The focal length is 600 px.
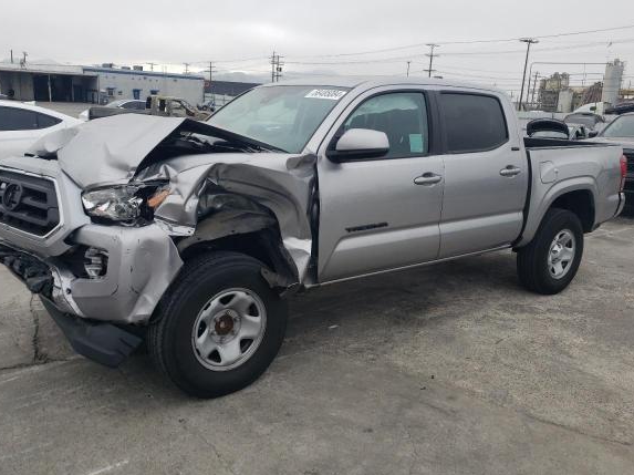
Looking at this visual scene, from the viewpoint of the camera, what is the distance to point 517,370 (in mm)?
4040

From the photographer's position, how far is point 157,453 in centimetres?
291

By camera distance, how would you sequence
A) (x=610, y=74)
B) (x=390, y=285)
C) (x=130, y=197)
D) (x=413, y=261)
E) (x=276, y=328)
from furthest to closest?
1. (x=610, y=74)
2. (x=390, y=285)
3. (x=413, y=261)
4. (x=276, y=328)
5. (x=130, y=197)

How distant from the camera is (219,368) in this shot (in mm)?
3365

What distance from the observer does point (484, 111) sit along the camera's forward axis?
16.2ft

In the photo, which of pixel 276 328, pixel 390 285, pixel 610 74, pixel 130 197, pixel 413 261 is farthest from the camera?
pixel 610 74

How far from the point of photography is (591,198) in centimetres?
577

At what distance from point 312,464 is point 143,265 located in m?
1.26

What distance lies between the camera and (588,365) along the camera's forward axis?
13.7 ft

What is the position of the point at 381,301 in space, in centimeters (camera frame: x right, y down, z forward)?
(56, 56, 527)

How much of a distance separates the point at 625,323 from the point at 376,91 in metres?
2.89

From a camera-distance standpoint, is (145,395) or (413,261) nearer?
(145,395)

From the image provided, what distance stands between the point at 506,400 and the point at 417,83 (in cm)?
235

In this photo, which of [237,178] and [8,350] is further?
[8,350]

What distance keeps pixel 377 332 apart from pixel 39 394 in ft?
7.74

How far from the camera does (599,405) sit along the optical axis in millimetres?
3637

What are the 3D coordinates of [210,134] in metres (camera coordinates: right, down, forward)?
(-0.60, -0.58, 3.35)

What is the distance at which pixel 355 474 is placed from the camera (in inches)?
112

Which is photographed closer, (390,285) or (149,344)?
(149,344)

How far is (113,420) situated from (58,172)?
1.36 meters

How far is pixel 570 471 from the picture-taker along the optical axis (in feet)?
9.73

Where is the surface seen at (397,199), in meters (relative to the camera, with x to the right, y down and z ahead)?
(0.55, -0.26, 4.10)

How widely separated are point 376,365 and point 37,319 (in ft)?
8.49
